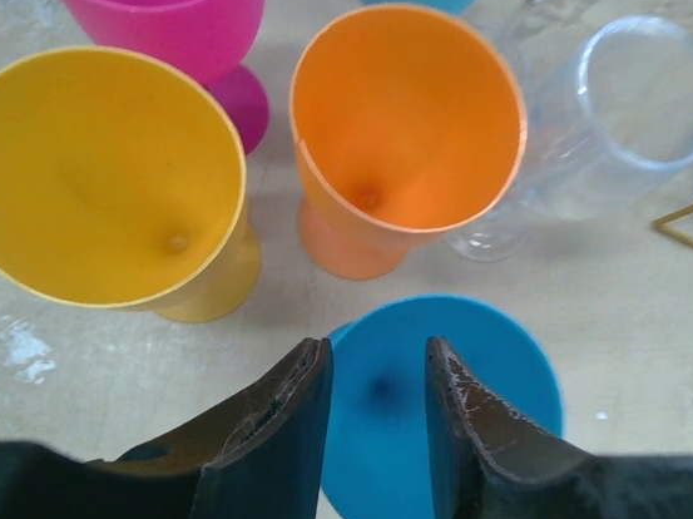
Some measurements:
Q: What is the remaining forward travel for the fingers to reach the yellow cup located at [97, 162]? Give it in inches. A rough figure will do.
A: 4
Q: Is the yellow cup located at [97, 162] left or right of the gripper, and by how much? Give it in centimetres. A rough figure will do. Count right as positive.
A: -11
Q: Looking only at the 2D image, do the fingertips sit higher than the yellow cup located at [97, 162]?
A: no
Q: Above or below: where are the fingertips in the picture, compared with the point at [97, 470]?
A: above
